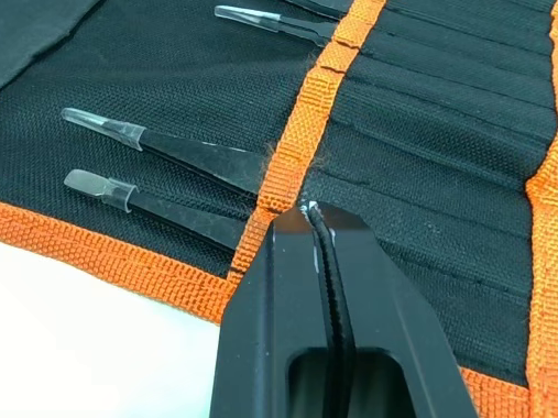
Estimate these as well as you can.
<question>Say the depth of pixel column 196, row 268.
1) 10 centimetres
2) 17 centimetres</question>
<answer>1) 10 centimetres</answer>
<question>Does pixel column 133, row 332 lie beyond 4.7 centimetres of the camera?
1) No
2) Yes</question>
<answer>2) Yes</answer>
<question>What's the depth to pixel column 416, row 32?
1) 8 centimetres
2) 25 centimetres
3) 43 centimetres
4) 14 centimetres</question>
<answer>4) 14 centimetres</answer>
